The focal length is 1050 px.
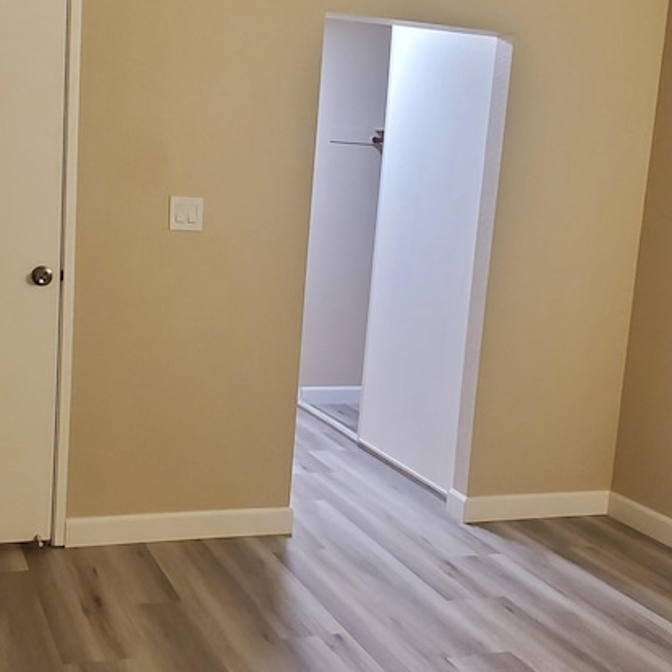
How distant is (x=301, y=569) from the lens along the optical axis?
145 inches

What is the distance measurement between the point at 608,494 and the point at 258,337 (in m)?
1.74

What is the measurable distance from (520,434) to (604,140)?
124 cm

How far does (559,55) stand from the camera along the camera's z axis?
13.6ft

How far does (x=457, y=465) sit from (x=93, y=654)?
191cm

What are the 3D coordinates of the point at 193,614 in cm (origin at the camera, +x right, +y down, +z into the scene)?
(-44, 86, 322)

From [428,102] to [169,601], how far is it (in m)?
2.60

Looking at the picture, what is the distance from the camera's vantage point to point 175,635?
10.0 ft

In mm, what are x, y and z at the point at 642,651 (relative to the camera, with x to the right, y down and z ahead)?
(930, 961, 3215)

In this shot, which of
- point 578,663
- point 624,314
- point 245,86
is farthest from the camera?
point 624,314

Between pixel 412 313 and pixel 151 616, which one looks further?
pixel 412 313

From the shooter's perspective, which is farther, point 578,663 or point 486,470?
point 486,470

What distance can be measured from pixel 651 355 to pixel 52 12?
8.66 feet

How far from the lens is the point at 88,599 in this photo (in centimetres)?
327

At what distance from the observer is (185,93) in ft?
11.9

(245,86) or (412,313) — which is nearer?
(245,86)

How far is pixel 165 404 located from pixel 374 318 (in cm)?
179

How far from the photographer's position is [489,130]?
13.8 ft

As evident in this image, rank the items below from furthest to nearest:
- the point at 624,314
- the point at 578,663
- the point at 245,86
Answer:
the point at 624,314, the point at 245,86, the point at 578,663

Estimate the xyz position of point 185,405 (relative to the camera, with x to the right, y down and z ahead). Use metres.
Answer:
(-0.55, 0.25, 3.80)

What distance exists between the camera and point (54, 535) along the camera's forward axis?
146 inches

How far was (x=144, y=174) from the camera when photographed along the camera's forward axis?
3620 millimetres

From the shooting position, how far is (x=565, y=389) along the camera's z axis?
4.39 meters
